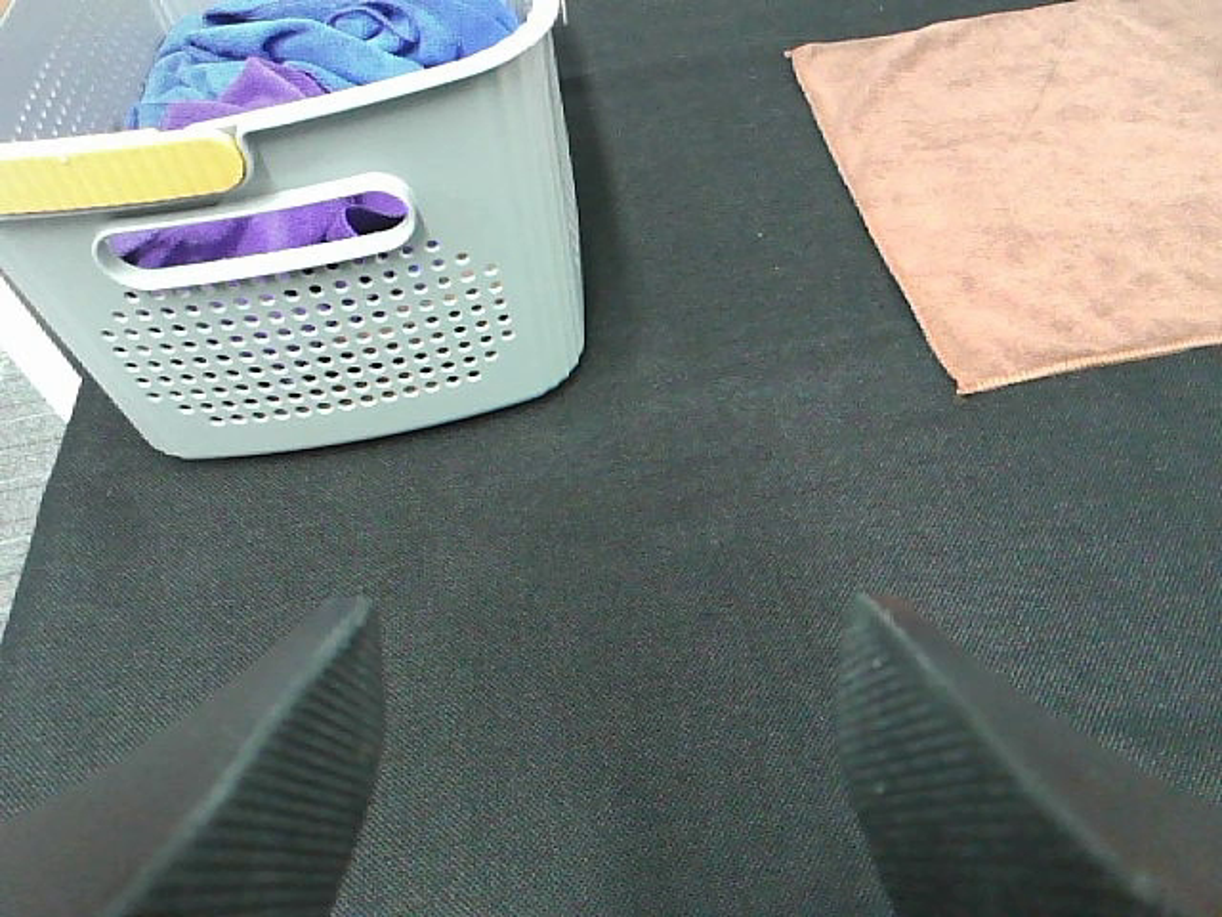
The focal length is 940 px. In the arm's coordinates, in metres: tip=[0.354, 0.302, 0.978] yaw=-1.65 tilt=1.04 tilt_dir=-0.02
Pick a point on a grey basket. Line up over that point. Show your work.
Grey basket: at (342, 327)
Where the gripper would land: below the picture
Error right in the picture ≈ -0.128 m
Error up in the picture ≈ 0.234 m
Picture right, in the arm's axes = (cos(yaw), sin(yaw)) = (cos(-1.65), sin(-1.65)) = (-0.079, -0.997)
Picture up, in the arm's axes = (-sin(yaw), cos(yaw)) = (0.997, -0.079)
Move = error right × picture right + error up × picture up = -0.128 × (-0.079, -0.997) + 0.234 × (0.997, -0.079) = (0.243, 0.109) m
Target = tip + move = (0.354, 0.302) + (0.243, 0.109) = (0.597, 0.411) m
Distance to move = √(0.243² + 0.109²) = 0.266 m
Lined up to begin with (within 0.02 m)? 0.266 ≥ 0.02, so no
